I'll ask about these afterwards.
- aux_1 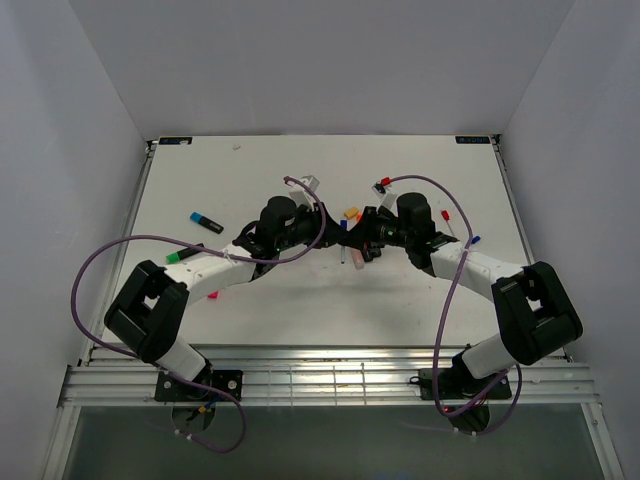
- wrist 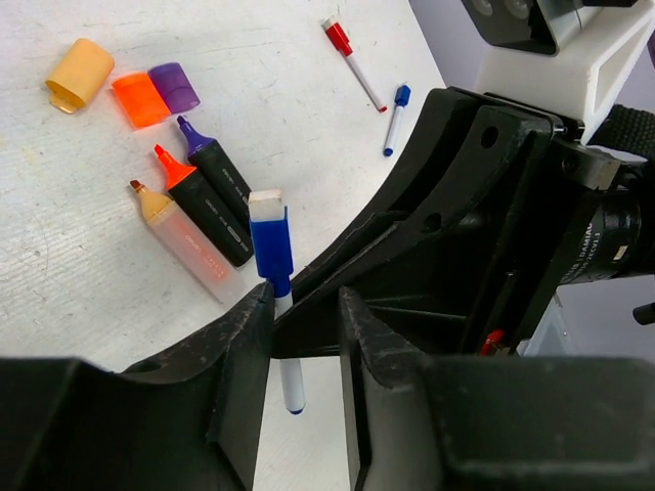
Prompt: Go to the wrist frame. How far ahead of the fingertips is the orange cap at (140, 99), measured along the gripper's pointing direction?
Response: 16.0 centimetres

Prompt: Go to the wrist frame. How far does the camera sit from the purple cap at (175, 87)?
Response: 28.0 centimetres

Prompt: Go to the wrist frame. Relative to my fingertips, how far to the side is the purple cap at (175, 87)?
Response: 9.7 centimetres left

